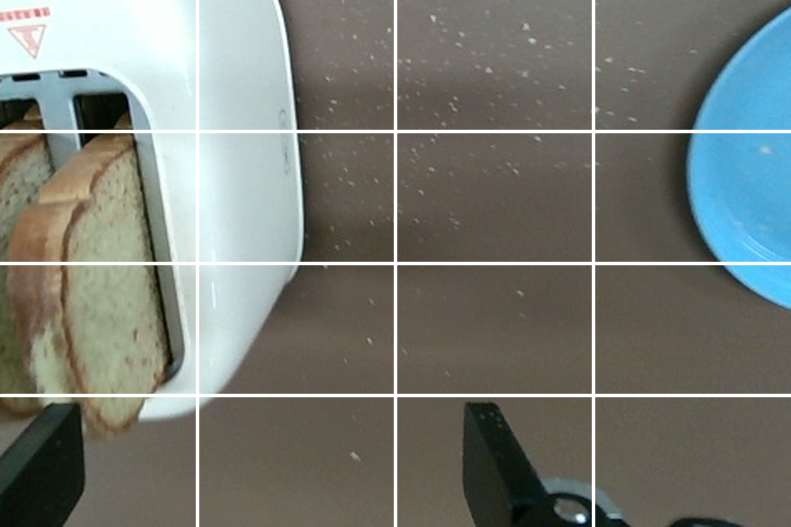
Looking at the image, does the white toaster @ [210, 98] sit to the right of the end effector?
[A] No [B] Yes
[A]
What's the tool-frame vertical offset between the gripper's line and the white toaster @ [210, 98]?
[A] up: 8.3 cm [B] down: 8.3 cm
[A]
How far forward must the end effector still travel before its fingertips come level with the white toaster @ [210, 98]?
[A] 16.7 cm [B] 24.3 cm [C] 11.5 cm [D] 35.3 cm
[C]
